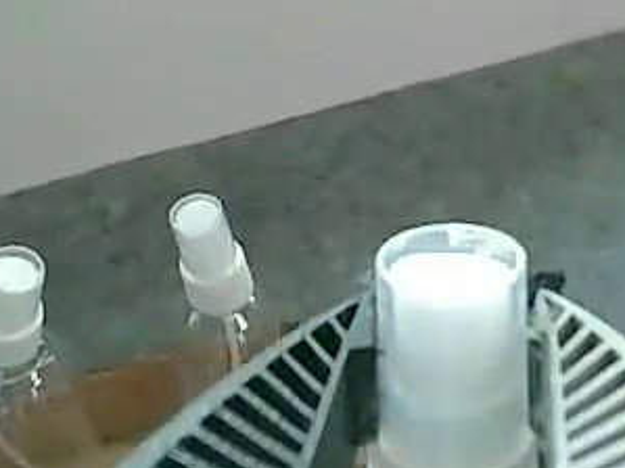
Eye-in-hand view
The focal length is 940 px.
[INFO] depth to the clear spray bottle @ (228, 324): 0.332 m.
